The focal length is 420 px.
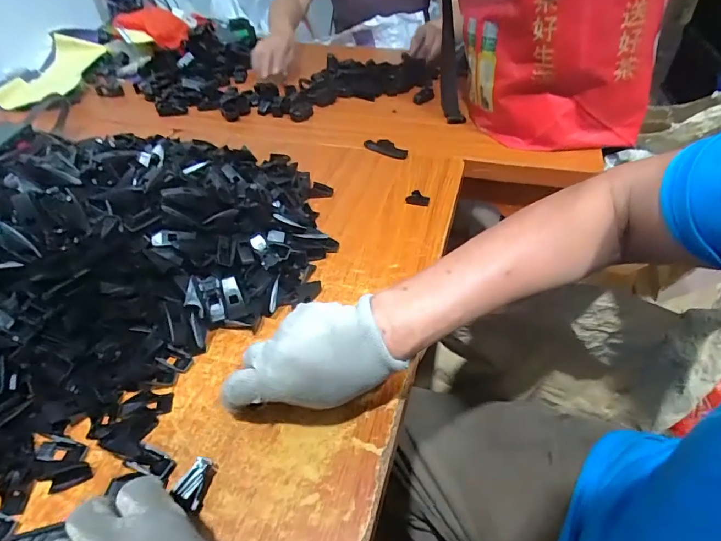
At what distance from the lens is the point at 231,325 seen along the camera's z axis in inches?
16.76

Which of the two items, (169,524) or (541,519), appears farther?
(541,519)

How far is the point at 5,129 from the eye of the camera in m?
0.651

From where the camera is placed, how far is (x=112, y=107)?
0.872 m

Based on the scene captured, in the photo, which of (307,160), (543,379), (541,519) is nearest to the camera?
(541,519)

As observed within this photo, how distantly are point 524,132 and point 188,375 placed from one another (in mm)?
569

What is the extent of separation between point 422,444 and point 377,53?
0.981 metres

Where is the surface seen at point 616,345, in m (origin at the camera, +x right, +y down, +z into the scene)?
(0.257, 0.076, 0.409)

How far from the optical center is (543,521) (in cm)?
37.4

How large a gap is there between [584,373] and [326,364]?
33.1 cm

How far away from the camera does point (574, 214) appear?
32.3 centimetres

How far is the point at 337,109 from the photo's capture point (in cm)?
80.1

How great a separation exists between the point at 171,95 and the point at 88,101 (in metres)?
0.204

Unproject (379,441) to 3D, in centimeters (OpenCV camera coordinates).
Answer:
(1.6, 13.6, 33.7)

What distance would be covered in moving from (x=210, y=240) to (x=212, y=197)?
0.045m

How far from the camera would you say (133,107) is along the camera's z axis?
0.846 meters

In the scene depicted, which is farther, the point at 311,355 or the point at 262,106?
the point at 262,106

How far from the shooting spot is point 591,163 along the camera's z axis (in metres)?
0.655

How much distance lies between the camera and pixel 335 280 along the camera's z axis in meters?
0.471

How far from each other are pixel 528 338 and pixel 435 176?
27.1cm

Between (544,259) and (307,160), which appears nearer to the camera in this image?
(544,259)

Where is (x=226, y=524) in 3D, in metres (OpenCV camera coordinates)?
(-0.093, 0.179, 0.307)

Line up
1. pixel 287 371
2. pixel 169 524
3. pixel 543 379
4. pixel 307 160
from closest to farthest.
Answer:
pixel 169 524, pixel 287 371, pixel 543 379, pixel 307 160
